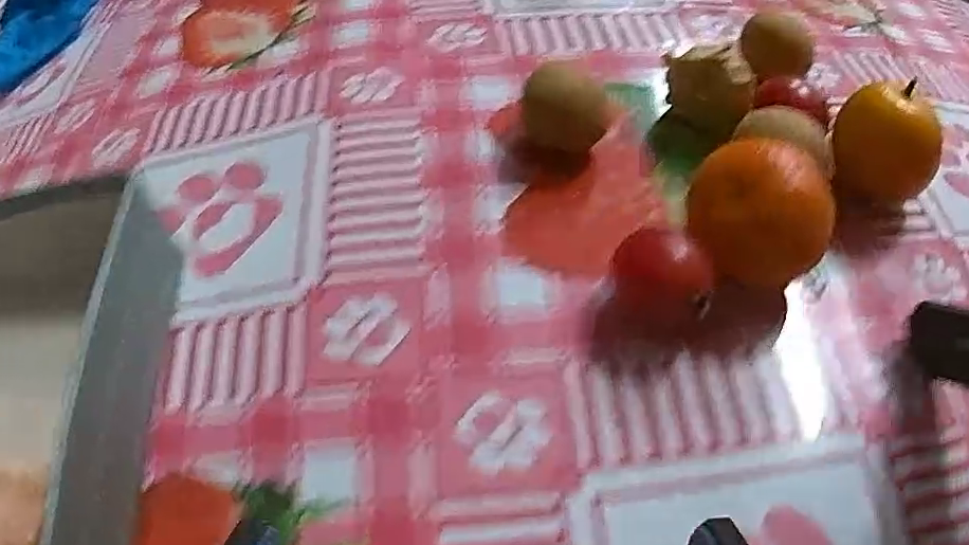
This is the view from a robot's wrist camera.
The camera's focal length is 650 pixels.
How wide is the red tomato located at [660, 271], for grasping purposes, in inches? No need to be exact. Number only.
1

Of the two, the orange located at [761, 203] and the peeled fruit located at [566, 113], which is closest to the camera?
orange

